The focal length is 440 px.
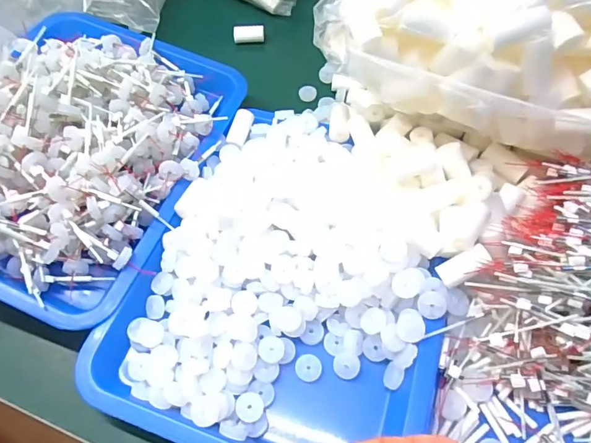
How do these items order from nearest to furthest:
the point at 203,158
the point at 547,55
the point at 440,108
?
the point at 547,55, the point at 440,108, the point at 203,158

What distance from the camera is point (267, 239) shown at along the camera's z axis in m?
0.397

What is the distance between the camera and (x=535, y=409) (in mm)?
337

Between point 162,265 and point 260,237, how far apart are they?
3.57 inches

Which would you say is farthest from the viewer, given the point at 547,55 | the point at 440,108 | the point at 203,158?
the point at 203,158

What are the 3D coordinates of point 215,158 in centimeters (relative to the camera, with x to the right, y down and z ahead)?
(-8.1, -6.4, 43.9)

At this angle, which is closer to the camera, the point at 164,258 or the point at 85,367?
the point at 85,367

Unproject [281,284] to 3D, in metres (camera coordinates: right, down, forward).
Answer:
(-0.012, 0.054, 0.375)

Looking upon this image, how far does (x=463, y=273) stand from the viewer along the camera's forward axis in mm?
340

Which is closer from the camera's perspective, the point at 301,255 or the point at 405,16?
the point at 405,16

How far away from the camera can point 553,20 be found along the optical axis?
321 mm

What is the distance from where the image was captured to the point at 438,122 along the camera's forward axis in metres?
0.432

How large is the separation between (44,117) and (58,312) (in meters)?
0.175

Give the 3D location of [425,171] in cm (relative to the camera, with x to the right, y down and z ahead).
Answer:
(11.4, -4.4, 39.8)

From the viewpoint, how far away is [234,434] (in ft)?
1.035

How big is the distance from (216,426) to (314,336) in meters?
0.104

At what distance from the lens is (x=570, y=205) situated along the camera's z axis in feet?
1.128

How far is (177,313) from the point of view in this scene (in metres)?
0.367

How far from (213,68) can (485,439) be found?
43.7 centimetres

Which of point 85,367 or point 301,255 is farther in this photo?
point 301,255

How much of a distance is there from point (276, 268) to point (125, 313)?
0.132 metres

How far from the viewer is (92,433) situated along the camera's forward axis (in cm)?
34.1

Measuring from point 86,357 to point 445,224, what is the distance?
0.306 metres
